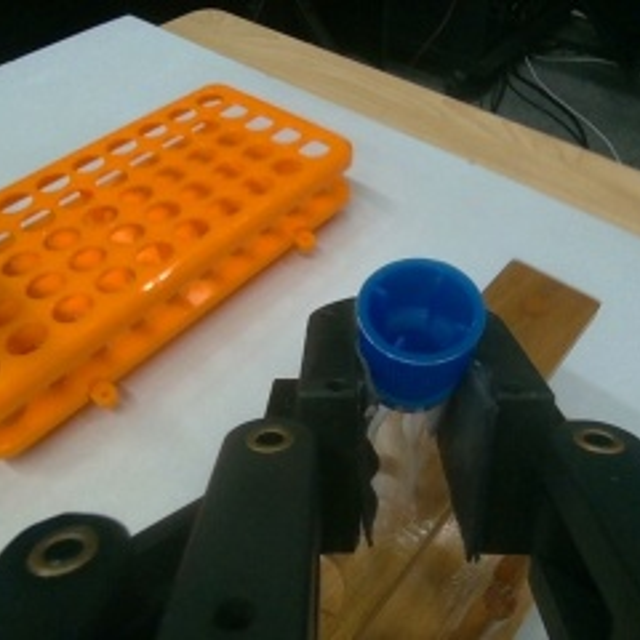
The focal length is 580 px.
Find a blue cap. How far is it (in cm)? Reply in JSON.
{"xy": [420, 308], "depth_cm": 8.7}
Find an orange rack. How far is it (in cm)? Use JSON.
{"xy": [92, 260], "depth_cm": 28.1}
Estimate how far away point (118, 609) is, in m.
0.054
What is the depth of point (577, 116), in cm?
163.5
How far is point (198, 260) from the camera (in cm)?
27.3
